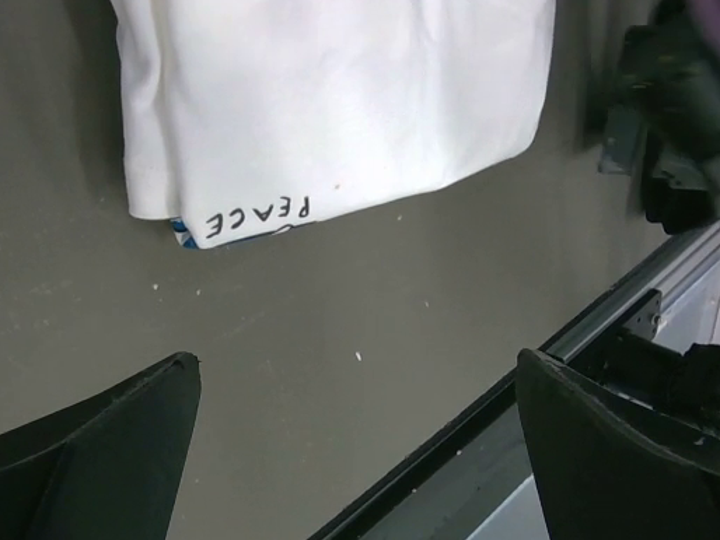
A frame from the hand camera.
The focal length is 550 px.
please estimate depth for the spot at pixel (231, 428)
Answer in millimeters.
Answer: 296 millimeters
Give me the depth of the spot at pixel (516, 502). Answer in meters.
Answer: 0.560 meters
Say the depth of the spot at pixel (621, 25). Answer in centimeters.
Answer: 41.7 centimeters
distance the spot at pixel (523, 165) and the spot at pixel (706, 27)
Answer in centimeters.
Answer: 15.8 centimeters
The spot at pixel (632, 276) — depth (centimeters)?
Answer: 58.3 centimeters
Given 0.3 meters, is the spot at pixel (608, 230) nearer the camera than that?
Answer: no
